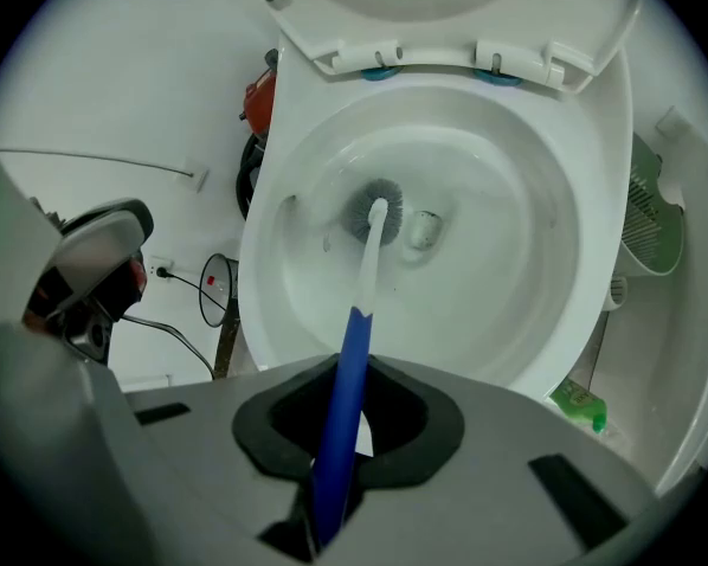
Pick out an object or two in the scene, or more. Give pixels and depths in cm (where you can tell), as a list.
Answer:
- toilet brush [364, 293]
- toilet bowl [510, 269]: 16.0 cm

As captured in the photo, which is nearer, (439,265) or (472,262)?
(472,262)

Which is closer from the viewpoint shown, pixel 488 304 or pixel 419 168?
pixel 488 304

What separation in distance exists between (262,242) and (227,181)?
22.37 inches

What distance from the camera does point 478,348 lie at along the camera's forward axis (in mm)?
164

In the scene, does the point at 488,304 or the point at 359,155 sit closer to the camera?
the point at 488,304

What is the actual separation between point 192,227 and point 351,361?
0.733 m

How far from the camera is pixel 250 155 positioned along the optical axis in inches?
20.57

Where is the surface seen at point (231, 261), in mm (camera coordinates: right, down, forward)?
(-404, -68, 522)

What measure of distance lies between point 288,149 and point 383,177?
15.2cm

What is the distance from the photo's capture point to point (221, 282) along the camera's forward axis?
0.586m

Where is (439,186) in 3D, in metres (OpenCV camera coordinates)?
(0.141, -0.156, 0.252)

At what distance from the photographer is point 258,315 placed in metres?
0.194

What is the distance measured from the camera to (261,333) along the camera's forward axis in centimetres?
19.0

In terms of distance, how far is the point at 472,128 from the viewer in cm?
14.7

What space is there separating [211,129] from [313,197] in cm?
56.6

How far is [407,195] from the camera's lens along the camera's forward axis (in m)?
0.308

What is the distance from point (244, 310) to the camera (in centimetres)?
19.9
